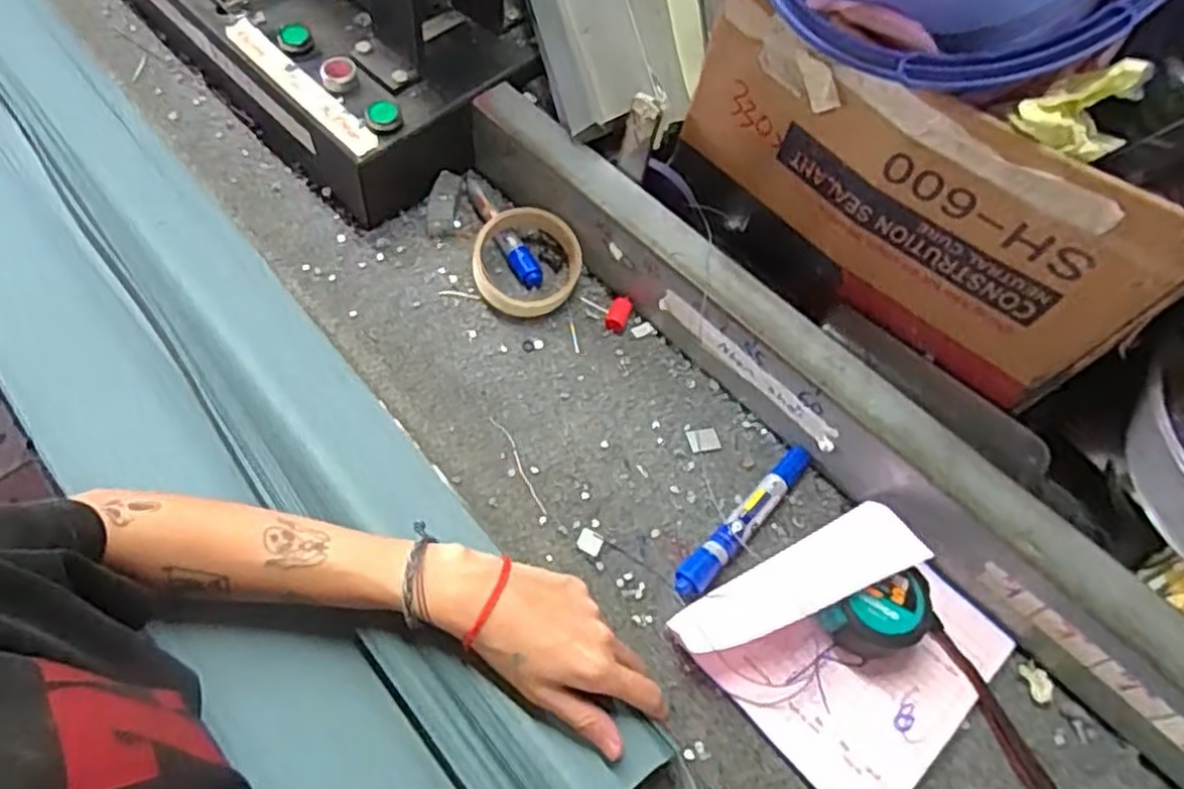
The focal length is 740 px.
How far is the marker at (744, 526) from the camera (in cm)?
50.2
